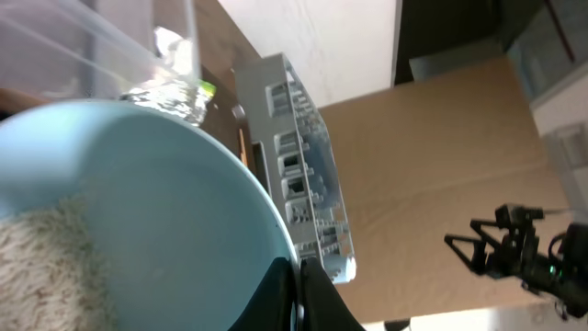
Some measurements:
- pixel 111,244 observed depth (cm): 11
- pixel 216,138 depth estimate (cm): 43
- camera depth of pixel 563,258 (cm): 48
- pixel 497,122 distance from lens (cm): 103
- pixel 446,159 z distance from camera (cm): 105
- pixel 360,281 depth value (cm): 107
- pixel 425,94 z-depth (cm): 111
